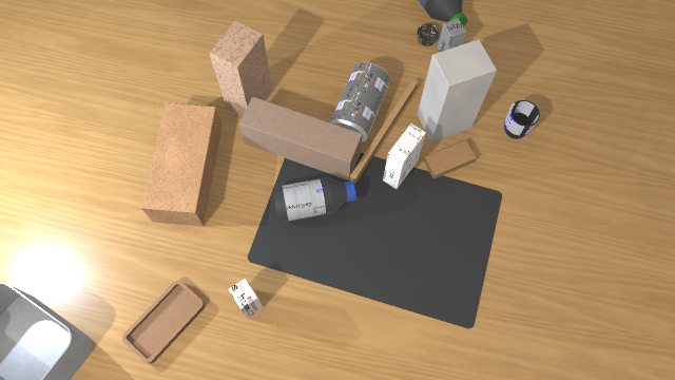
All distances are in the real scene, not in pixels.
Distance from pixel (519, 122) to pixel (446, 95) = 21 cm
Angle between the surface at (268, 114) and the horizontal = 0°
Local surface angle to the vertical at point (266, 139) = 0°
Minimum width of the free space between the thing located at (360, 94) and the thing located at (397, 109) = 1 cm
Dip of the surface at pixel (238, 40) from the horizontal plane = 0°
